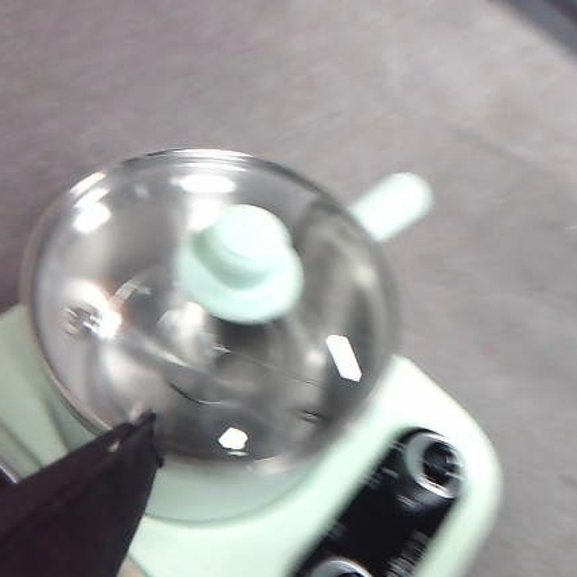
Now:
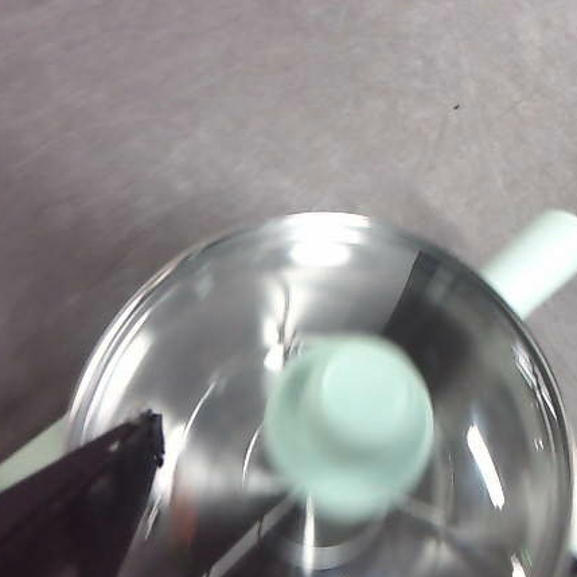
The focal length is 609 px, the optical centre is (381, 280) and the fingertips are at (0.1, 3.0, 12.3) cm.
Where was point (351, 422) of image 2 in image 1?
[240, 254]
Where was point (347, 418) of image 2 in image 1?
[237, 252]
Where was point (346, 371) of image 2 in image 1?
[237, 223]
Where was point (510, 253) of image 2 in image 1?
[367, 197]
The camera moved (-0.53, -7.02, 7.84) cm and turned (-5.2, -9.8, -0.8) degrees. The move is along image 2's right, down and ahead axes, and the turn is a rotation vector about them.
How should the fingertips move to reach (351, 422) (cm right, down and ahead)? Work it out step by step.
Same point in image 1: (240, 254)
Lens distortion: small
Corrected for the turn = (240, 254) rotated by (5.2, 9.8, 0.8) degrees = (347, 198)
Parallax in y = 198 − 422 = -224 px
Pixels from centre = 198 − 280 = -82 px
Depth = (focal length × move down − pixels from centre × move ahead) ÷ parallax = (609 × (-7.02) − (-82) × 7.84) ÷ (-224) = (-4275.18 − (-642.88)) ÷ (-224) = -3632.3 ÷ (-224) = 16.2 cm
Right of the camera = (x − centre x) × depth ÷ focal length = (351 − 381) × 16.2 ÷ 609 = -0.8 cm
Down from the camera = (y − centre y) × depth ÷ focal length = (422 − 280) × 16.2 ÷ 609 = 3.8 cm
From the fingertips = (right, down, depth) − fingertips = (-0.8, 3.8, 16.2) − (0.1, 3.0, 12.3) = (-0.9, 0.8, 3.9) cm
Between the fingers? no
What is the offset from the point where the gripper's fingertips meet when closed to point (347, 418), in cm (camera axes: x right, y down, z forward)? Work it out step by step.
Same point in image 1: (237, 252)
Lens distortion: small
Corrected for the turn = (237, 252) rotated by (5.2, 9.8, 0.8) degrees = (344, 196)
Parallax in y = 196 − 418 = -222 px
Pixels from centre = 196 − 280 = -84 px
Depth = (focal length × move down − pixels from centre × move ahead) ÷ parallax = (609 × (-7.02) − (-84) × 7.84) ÷ (-222) = (-4275.18 − (-658.56)) ÷ (-222) = -3616.62 ÷ (-222) = 16.3 cm
Right of the camera = (x − centre x) × depth ÷ focal length = (347 − 381) × 16.3 ÷ 609 = -0.9 cm
Down from the camera = (y − centre y) × depth ÷ focal length = (418 − 280) × 16.3 ÷ 609 = 3.7 cm
From the fingertips = (right, down, depth) − fingertips = (-0.9, 3.7, 16.3) − (0.1, 3.0, 12.3) = (-1.0, 0.7, 4.0) cm
Between the fingers? no
